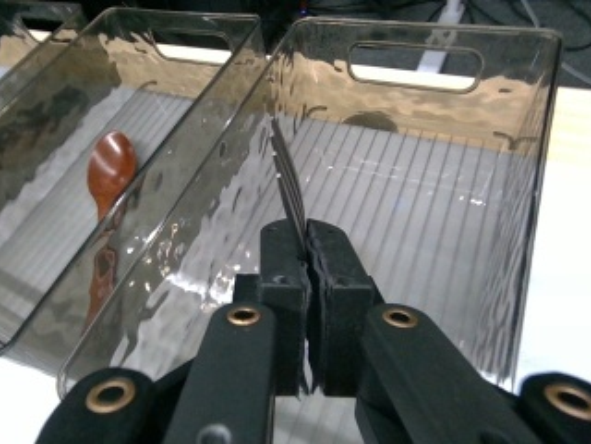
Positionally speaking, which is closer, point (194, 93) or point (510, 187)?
point (510, 187)

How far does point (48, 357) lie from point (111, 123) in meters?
0.24

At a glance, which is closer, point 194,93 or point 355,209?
point 355,209

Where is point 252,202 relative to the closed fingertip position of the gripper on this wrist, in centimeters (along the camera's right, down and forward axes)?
(-2.9, -2.0, 16.2)

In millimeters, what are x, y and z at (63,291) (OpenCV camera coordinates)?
(-111, 33, 182)

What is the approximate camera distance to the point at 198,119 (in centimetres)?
24.3

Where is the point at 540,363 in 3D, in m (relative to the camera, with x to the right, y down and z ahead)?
(0.116, 0.068, 0.202)

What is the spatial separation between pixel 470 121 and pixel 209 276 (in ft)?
0.66

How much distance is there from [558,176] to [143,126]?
313 mm

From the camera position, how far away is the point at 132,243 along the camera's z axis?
0.716ft

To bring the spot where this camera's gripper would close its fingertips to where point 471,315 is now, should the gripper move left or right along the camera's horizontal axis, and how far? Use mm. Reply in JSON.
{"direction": "right", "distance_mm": 93}

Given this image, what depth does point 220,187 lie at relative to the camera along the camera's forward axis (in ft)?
0.77

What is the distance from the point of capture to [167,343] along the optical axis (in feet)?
0.73

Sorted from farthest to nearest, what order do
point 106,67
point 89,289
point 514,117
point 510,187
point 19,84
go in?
point 106,67 > point 19,84 > point 514,117 > point 510,187 > point 89,289

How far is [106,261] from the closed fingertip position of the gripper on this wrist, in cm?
13.4

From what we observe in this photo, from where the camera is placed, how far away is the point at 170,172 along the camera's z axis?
0.23m

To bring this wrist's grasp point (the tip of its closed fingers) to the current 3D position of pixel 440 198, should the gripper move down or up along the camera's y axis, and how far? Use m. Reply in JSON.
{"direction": "up", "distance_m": 0.021}

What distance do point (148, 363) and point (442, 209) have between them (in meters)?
0.20

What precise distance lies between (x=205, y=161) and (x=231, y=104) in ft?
0.26

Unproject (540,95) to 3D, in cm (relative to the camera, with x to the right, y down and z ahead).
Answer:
(13.1, -6.8, 22.8)

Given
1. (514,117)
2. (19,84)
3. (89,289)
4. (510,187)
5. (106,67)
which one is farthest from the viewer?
(106,67)

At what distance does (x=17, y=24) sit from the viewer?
0.40 meters

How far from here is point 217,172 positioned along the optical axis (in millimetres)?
225

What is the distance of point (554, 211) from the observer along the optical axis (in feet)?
0.79

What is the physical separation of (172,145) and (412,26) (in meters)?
0.16

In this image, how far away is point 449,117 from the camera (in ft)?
0.93

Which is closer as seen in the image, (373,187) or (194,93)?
(373,187)
